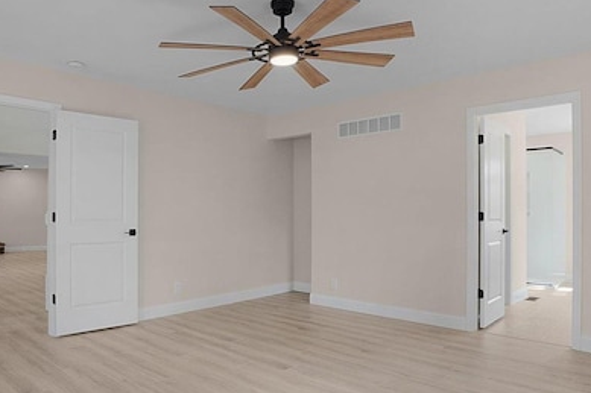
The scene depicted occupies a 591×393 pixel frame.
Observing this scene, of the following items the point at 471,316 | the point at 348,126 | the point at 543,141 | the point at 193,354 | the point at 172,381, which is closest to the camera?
the point at 172,381

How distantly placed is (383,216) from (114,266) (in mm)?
3066

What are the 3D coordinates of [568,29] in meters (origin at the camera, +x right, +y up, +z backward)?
(2.01, 1.24, -3.75)

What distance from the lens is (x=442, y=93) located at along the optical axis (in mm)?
5063

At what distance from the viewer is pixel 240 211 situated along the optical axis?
614 centimetres

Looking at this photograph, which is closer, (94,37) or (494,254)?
(94,37)

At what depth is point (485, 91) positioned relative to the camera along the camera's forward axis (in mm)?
4805

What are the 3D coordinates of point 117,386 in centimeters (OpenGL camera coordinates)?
(-123, -131, -296)

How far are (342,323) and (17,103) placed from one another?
12.8 feet

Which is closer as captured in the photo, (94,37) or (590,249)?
(94,37)

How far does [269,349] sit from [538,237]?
602 cm

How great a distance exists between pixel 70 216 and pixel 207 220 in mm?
1839

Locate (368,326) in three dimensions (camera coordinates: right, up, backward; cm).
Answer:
(73, -137, -484)

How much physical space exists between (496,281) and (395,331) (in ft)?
4.41

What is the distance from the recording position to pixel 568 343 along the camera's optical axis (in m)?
4.37

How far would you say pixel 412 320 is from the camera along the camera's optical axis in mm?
5129

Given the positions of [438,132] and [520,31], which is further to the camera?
[438,132]

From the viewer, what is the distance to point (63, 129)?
4.15 metres

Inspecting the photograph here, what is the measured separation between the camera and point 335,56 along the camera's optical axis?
127 inches

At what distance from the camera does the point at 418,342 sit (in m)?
4.32

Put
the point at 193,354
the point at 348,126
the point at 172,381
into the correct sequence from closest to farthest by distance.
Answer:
the point at 172,381 < the point at 193,354 < the point at 348,126

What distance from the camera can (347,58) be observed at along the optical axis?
3242mm

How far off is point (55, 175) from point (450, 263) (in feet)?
13.4
